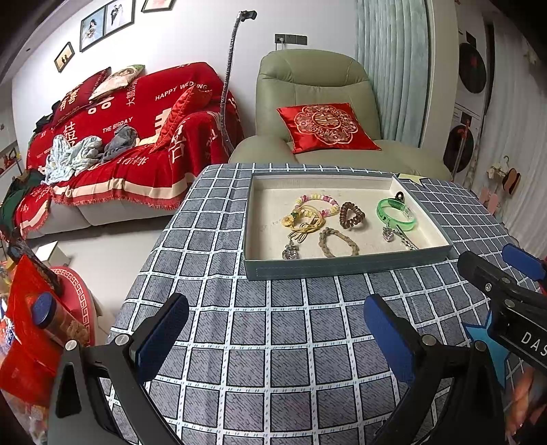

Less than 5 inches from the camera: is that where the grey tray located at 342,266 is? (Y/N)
N
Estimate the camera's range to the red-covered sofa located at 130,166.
32.7 inches
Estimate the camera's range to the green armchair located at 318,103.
40.4 inches
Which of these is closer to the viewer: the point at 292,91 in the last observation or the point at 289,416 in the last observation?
The point at 289,416 in the last observation
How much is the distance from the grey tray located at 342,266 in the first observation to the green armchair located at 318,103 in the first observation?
44.7 inches
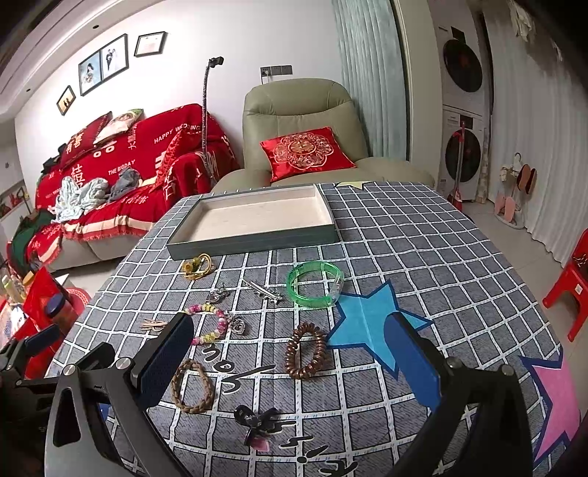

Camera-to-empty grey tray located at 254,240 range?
14.0 inches
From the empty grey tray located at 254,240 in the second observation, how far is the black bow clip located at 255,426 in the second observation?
10.6 inches
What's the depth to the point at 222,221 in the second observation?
18.6 inches
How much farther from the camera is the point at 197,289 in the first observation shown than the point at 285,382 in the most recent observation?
1.6 inches
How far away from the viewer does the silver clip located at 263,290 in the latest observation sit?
11.2 inches
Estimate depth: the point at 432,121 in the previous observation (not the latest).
34.8 inches
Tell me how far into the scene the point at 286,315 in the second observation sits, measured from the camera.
10.1 inches
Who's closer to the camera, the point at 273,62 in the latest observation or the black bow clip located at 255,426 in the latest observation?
The black bow clip located at 255,426 in the latest observation
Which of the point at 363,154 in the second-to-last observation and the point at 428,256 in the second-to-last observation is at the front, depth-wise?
The point at 428,256 in the second-to-last observation
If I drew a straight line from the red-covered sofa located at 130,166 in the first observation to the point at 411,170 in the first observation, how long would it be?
50.8 inches
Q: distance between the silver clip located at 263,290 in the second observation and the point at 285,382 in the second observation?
4.9 inches
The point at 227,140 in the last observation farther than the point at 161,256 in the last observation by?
50.7 inches
